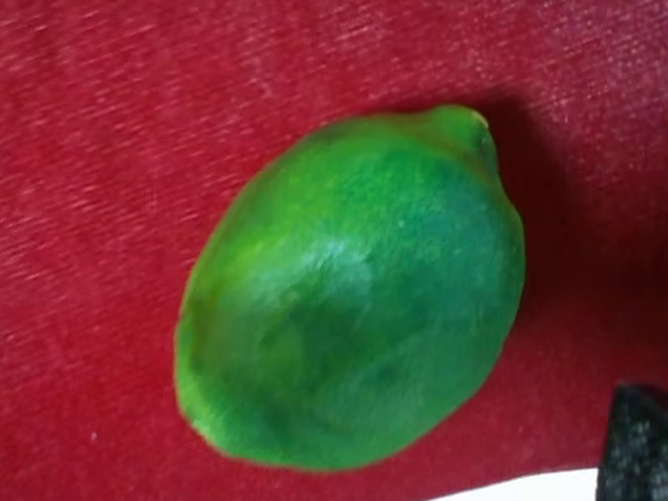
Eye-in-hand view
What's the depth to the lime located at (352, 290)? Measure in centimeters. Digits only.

15.1

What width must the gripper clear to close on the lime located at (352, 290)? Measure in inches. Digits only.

2.7

